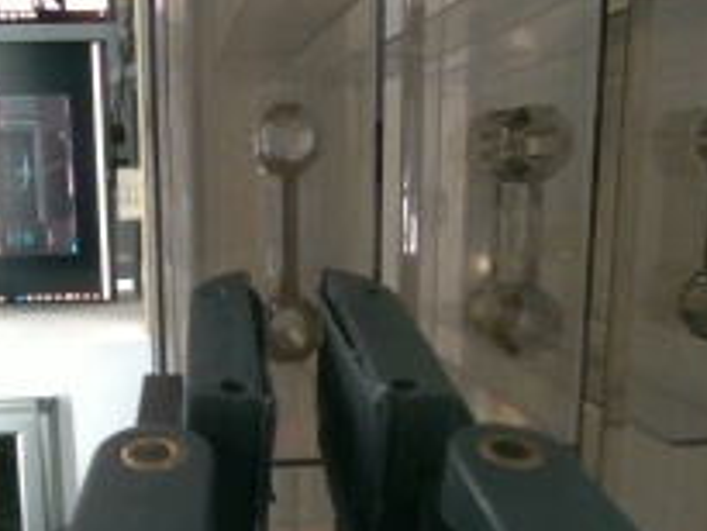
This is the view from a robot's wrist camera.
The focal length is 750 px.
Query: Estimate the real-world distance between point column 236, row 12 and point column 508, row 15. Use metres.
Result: Straight line: 0.045 m.
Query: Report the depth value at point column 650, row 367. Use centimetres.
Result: It's roughly 12.9 cm from the lens.
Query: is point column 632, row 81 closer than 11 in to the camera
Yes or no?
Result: yes
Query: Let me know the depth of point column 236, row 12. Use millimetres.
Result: Point column 236, row 12 sits about 92 mm away.
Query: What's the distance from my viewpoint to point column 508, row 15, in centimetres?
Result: Around 11.7 cm.
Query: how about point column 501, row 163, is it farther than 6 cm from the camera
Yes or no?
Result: yes
